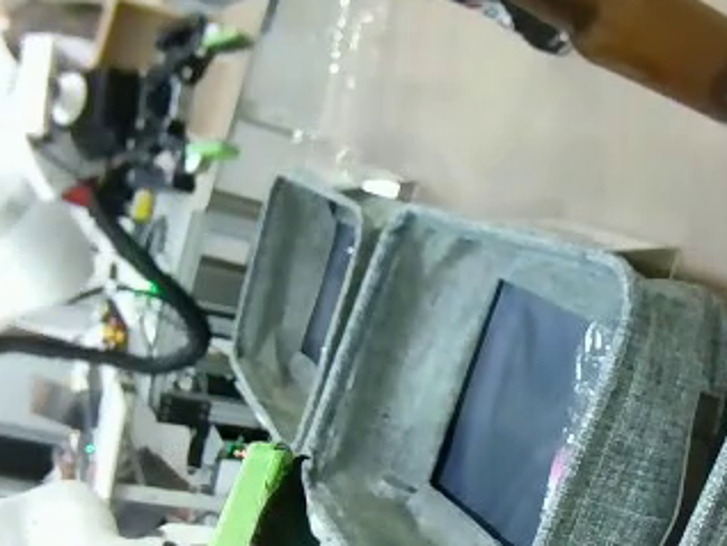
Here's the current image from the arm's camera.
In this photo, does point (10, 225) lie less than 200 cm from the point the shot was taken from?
yes
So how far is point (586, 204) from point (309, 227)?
~42.6 cm
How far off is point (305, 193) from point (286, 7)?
409.0 cm
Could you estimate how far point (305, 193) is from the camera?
91.6 cm.
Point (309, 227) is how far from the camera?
It's 90.9 cm away.
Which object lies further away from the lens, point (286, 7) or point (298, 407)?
point (286, 7)
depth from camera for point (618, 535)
Its depth is about 35.1 cm.
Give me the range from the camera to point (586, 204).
Its depth is about 53.6 cm.
